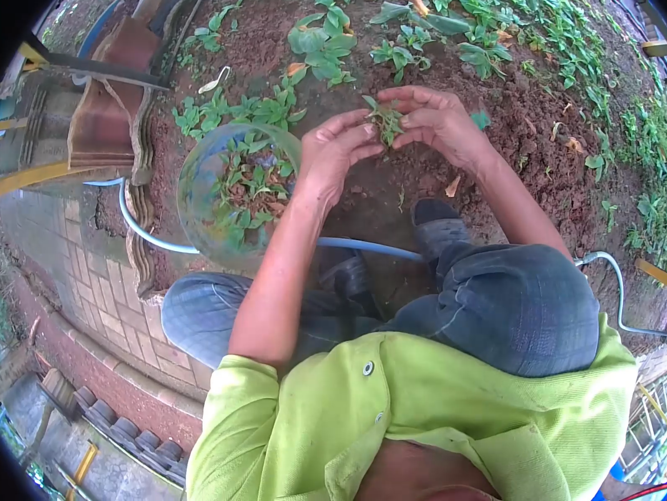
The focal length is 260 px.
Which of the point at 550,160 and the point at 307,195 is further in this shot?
the point at 550,160

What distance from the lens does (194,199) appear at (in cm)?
42.8

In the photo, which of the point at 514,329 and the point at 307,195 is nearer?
the point at 514,329

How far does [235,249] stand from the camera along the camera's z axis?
47.3 cm

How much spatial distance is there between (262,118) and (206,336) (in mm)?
394

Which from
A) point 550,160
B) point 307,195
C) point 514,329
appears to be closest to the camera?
point 514,329

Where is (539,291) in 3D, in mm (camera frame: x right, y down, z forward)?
(118, 23, 110)

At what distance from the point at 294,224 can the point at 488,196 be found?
0.23 metres

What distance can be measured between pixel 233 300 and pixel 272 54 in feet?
1.56

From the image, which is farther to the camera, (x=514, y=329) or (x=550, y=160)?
(x=550, y=160)

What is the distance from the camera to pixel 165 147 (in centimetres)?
47.5

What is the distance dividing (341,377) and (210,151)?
1.426 ft

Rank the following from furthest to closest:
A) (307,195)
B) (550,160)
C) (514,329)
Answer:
(550,160) > (307,195) > (514,329)

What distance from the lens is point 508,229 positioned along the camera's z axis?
0.27 meters

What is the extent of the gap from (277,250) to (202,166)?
29.0 centimetres

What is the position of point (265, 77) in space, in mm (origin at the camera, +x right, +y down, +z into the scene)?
(-143, -347, 418)

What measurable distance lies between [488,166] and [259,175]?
37.4 cm

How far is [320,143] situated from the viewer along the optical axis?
0.901 feet

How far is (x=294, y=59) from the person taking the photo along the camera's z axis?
0.40 m

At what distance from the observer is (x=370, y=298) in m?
0.54

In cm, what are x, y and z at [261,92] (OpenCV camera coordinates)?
(-15.0, -31.7, 43.0)

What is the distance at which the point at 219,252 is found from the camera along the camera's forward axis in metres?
0.43

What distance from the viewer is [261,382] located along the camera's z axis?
0.22 m
